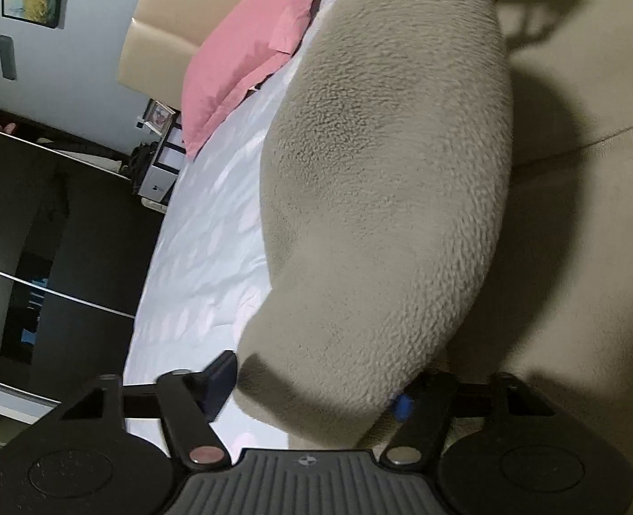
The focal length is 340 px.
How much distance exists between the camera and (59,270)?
5.380ft

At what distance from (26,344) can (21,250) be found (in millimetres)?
590

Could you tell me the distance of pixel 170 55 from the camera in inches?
44.22

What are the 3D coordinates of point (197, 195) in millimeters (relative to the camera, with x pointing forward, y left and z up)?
(867, 324, 172)

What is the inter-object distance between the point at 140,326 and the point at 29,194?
150.3cm

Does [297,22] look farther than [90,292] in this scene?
No

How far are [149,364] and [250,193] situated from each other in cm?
55.6

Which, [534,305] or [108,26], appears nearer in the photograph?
[534,305]

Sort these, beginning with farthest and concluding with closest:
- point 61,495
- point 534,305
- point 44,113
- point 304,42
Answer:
1. point 44,113
2. point 304,42
3. point 534,305
4. point 61,495

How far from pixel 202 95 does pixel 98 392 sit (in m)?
1.043

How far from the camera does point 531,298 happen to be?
14.0cm

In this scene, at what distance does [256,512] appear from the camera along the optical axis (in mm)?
42

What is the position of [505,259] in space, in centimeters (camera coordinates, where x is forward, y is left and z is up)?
(15.9, -10.1, 0.0)

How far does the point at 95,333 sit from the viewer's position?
1.736m

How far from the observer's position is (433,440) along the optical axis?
62 mm

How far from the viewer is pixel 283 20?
64.3 centimetres

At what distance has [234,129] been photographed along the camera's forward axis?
796mm
